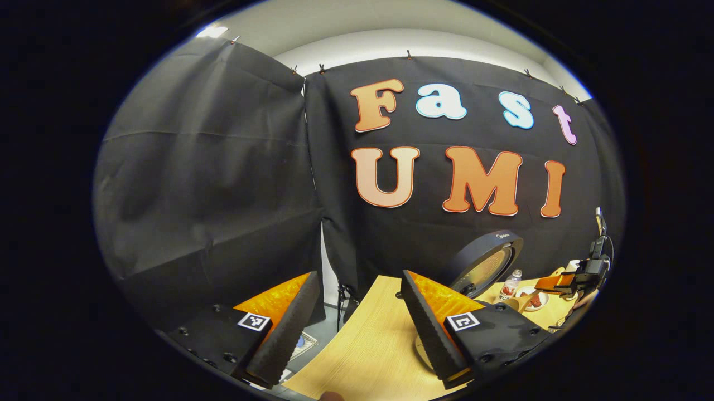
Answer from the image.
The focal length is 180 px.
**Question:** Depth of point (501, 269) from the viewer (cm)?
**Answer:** approx. 28.8 cm

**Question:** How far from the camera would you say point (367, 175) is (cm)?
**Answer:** approx. 85.2 cm

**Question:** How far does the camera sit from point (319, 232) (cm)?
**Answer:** approx. 97.3 cm

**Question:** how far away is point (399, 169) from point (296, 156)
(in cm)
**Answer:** approx. 50.4 cm

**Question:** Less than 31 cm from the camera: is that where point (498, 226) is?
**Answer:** no

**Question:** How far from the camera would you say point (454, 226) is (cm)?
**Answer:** approx. 69.7 cm

